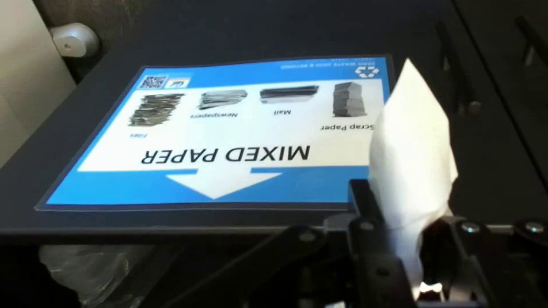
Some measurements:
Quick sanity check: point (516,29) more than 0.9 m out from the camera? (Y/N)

N

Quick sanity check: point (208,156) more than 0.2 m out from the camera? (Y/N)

Y

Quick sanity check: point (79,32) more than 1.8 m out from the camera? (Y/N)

N

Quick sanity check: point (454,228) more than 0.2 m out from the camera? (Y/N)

N

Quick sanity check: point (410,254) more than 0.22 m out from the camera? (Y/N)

N

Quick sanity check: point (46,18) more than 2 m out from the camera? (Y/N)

N

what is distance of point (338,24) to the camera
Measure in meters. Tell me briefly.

Estimated at 0.540 m.

